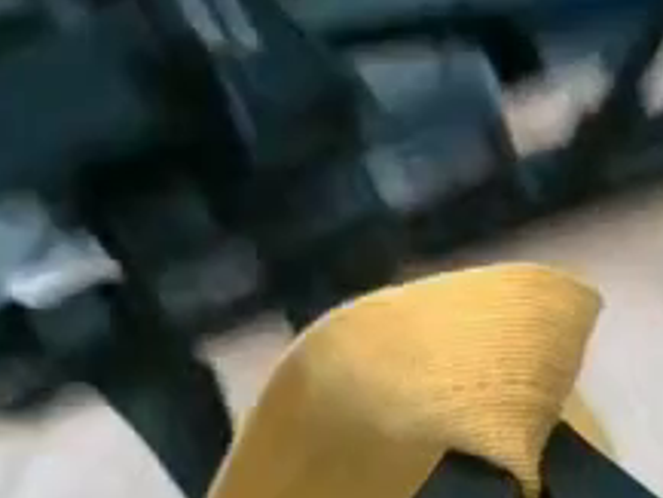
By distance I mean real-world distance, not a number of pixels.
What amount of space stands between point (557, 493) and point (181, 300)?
206 millimetres

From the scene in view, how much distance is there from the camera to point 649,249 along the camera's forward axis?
0.549 metres

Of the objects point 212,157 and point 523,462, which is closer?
point 523,462

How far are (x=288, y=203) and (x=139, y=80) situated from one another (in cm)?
5.6

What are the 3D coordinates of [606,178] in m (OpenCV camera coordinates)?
(0.168, -0.043, 0.593)

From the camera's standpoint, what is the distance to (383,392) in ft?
0.341

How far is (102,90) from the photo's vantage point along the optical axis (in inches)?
9.13

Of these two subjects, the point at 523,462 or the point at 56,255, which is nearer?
the point at 523,462

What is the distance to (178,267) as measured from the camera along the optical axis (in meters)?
0.277

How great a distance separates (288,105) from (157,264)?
0.058 m

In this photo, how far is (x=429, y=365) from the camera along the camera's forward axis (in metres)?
0.103

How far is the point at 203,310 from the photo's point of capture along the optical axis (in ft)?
0.925

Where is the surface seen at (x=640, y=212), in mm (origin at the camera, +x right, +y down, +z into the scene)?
(184, -22, 579)

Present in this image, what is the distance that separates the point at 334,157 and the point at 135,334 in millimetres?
74

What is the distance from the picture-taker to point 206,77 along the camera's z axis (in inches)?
9.63

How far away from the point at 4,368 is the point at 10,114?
83 mm

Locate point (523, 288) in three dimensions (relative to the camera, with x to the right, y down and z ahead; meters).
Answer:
(0.021, 0.004, 0.105)

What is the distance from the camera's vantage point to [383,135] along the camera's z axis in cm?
26.1

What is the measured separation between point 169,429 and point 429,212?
91 millimetres

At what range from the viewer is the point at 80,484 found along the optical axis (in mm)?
600
